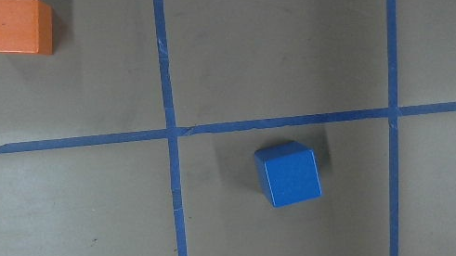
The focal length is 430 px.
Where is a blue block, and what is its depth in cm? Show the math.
Location: (286, 166)
Endpoints: (281, 144), (295, 202)
Size in the image = sqrt((295 - 281)^2 + (202 - 144)^2) = 60 px
Real size ≈ 6.1 cm
Depth = focal length * real size / size in the image = 430 * 6.1 / 60 = 43.7 cm
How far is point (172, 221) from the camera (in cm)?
46.9
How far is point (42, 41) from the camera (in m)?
0.40
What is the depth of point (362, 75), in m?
0.45
